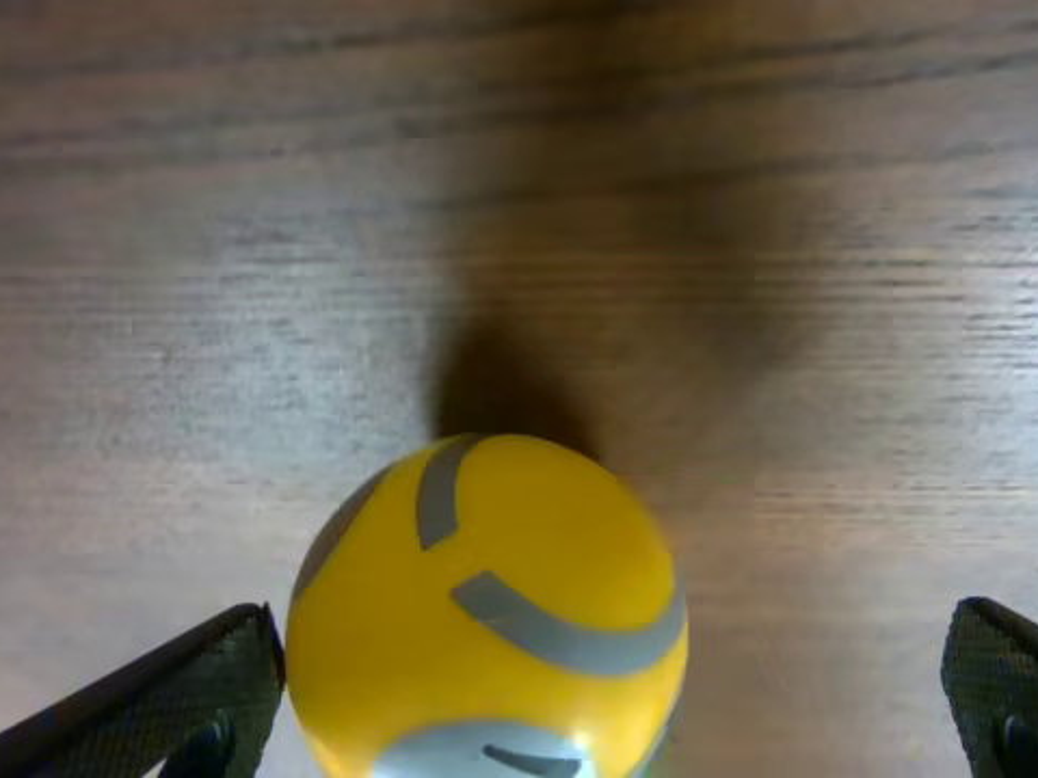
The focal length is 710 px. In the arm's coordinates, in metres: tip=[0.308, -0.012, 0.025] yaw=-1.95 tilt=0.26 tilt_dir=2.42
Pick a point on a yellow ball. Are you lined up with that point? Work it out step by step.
Yellow ball: at (489, 638)
Where the gripper would land: (611, 638)
Offset right in the picture ≈ -0.014 m
Offset up in the picture ≈ 0.012 m
Picture right, in the arm's axes = (cos(yaw), sin(yaw)) = (cos(-1.95), sin(-1.95)) = (-0.370, -0.929)
Picture up, in the arm's axes = (-sin(yaw), cos(yaw)) = (0.929, -0.370)
Move = offset right * picture right + offset up * picture up = -0.014 * (-0.370, -0.929) + 0.012 * (0.929, -0.370) = (0.016, 0.009) m
New position = tip + move = (0.308, -0.012) + (0.016, 0.009) = (0.324, -0.003) m
Length of the move = sqrt(0.016^2 + 0.009^2) = 0.018 m
Lined up (within 0.02 m)? 0.018 < 0.02, so yes
